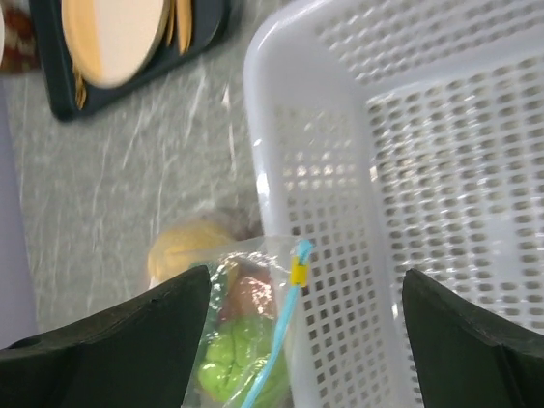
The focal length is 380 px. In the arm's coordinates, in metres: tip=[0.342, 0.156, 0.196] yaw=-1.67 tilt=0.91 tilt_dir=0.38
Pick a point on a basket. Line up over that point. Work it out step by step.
Basket: at (435, 135)
Spot straight below the gripper: (429, 234)
Gap right in the picture ≈ 0.002 m
Gap up in the picture ≈ 0.077 m
Picture right, in the arm's axes = (cos(yaw), sin(yaw)) = (cos(-1.67), sin(-1.67)) = (-0.099, -0.995)
Picture up, in the arm's axes = (-sin(yaw), cos(yaw)) = (0.995, -0.099)
Move = gap right × picture right + gap up × picture up = 0.002 × (-0.099, -0.995) + 0.077 × (0.995, -0.099) = (0.076, -0.010) m
Goal = tip + move = (0.342, 0.156) + (0.076, -0.010) = (0.418, 0.146) m
Distance to move = √(0.076² + (-0.010)²) = 0.077 m
Already lined up (within 0.02 m)? 0.077 ≥ 0.02, so no
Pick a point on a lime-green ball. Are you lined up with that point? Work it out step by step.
Lime-green ball: at (239, 348)
Spot straight below the gripper: (429, 234)
Gap right in the picture ≈ -0.095 m
Gap up in the picture ≈ -0.072 m
Picture right, in the arm's axes = (cos(yaw), sin(yaw)) = (cos(-1.67), sin(-1.67)) = (-0.099, -0.995)
Picture up, in the arm's axes = (-sin(yaw), cos(yaw)) = (0.995, -0.099)
Move = gap right × picture right + gap up × picture up = -0.095 × (-0.099, -0.995) + (-0.072) × (0.995, -0.099) = (-0.062, 0.102) m
Goal = tip + move = (0.342, 0.156) + (-0.062, 0.102) = (0.280, 0.258) m
Distance to move = √((-0.062)² + 0.102²) = 0.119 m
Lined up (within 0.02 m)? 0.119 ≥ 0.02, so no
